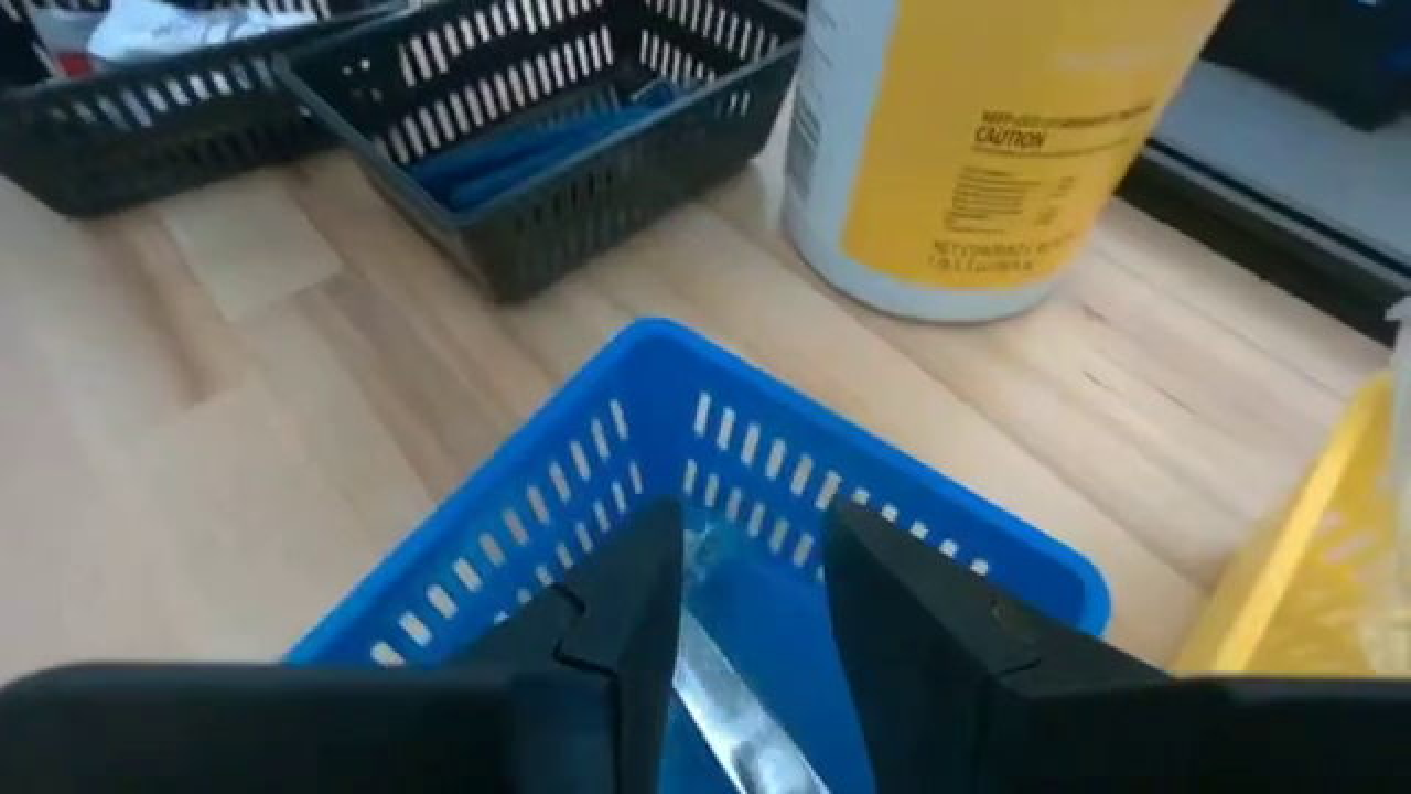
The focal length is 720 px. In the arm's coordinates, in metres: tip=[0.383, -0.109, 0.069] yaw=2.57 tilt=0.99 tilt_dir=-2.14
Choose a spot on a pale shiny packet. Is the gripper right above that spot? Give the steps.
Pale shiny packet: at (728, 706)
Going straight down, the gripper lands at: (743, 669)
Offset right in the picture ≈ -0.004 m
Offset up in the picture ≈ -0.012 m
Picture right, in the arm's axes = (cos(yaw), sin(yaw)) = (cos(2.57), sin(2.57)) = (-0.841, 0.541)
Picture up, in the arm's axes = (-sin(yaw), cos(yaw)) = (-0.541, -0.841)
Move = offset right * picture right + offset up * picture up = -0.004 * (-0.841, 0.541) + (-0.012) * (-0.541, -0.841) = (0.010, 0.008) m
Goal = tip + move = (0.383, -0.109) + (0.010, 0.008) = (0.393, -0.101) m
Distance to move = sqrt(0.010^2 + 0.008^2) = 0.013 m
Lined up (within 0.02 m)? 0.013 < 0.02, so yes
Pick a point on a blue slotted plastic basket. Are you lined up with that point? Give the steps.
Blue slotted plastic basket: at (660, 360)
Going straight down, the gripper lands at: (743, 669)
Offset right in the picture ≈ -0.020 m
Offset up in the picture ≈ 0.055 m
Picture right, in the arm's axes = (cos(yaw), sin(yaw)) = (cos(2.57), sin(2.57)) = (-0.841, 0.541)
Picture up, in the arm's axes = (-sin(yaw), cos(yaw)) = (-0.541, -0.841)
Move = offset right * picture right + offset up * picture up = -0.020 * (-0.841, 0.541) + 0.055 * (-0.541, -0.841) = (-0.013, -0.057) m
Goal = tip + move = (0.383, -0.109) + (-0.013, -0.057) = (0.370, -0.166) m
Distance to move = sqrt((-0.013)^2 + (-0.057)^2) = 0.058 m
Lined up (within 0.02 m)? 0.058 >= 0.02, so no
